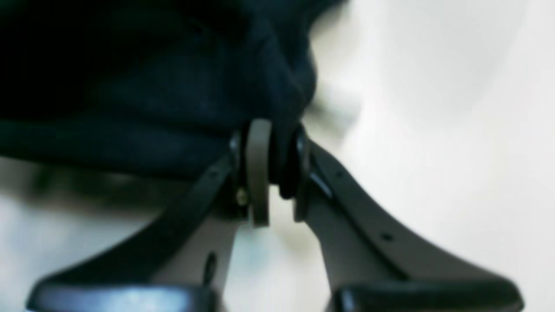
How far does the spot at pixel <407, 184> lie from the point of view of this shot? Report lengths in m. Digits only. 0.153
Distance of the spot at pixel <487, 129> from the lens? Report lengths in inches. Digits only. 6.6
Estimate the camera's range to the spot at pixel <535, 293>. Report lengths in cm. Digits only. 14.5
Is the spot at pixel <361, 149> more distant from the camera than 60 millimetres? yes
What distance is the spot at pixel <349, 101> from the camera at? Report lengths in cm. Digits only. 16.2
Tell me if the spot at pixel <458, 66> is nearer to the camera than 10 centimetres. no
